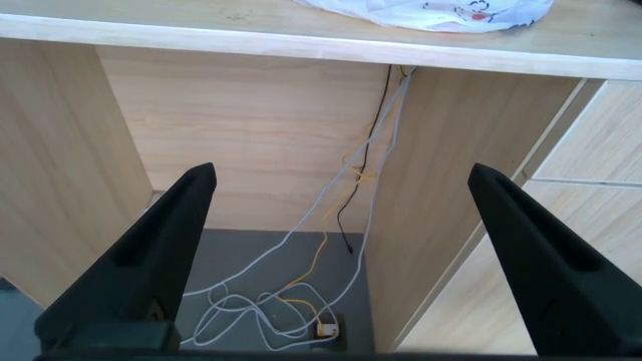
Which of these two is further from the camera: the point at (322,219), the point at (348,46)?
Answer: The point at (322,219)
From the camera's point of view, is the point at (490,324) more than 50 inches away?
Answer: No
Tell me how far into the scene the point at (278,260) sits, measured from the camera.
Answer: About 47.4 inches
Report the depth value at the point at (223,21).
Answer: About 10.3 inches
how far is the point at (153,61) from the point at (348,46) in real life
Answer: About 27.8 inches
Depth to the point at (153,61), please.
Answer: About 30.8 inches
Where along the depth axis is the point at (461,207), counting from the camera?
Answer: About 21.7 inches
